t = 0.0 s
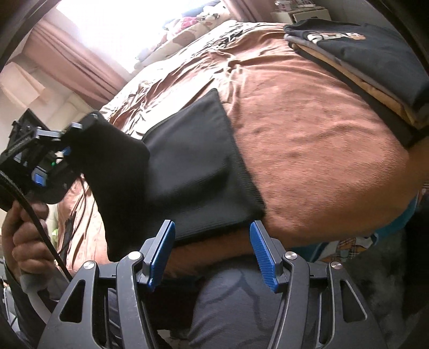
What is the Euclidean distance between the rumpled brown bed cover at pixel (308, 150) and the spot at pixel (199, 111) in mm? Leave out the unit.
205
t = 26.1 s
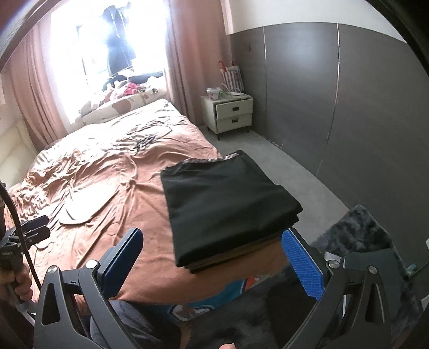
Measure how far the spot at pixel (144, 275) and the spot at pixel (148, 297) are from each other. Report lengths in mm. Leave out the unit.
56
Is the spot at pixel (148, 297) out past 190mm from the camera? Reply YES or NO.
YES
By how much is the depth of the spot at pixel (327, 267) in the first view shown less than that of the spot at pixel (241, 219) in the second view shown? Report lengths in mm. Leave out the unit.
307
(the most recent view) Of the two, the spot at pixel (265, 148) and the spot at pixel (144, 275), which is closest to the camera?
spot at pixel (144, 275)
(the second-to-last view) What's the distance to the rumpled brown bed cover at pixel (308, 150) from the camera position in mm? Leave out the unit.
177
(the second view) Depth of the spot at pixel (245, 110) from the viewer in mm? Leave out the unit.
1742
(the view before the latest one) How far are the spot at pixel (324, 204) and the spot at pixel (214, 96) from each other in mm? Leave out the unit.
272
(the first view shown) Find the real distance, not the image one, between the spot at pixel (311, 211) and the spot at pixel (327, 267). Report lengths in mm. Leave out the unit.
96
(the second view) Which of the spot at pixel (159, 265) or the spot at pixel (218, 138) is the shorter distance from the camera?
spot at pixel (159, 265)
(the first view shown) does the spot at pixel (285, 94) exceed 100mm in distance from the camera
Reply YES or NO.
YES
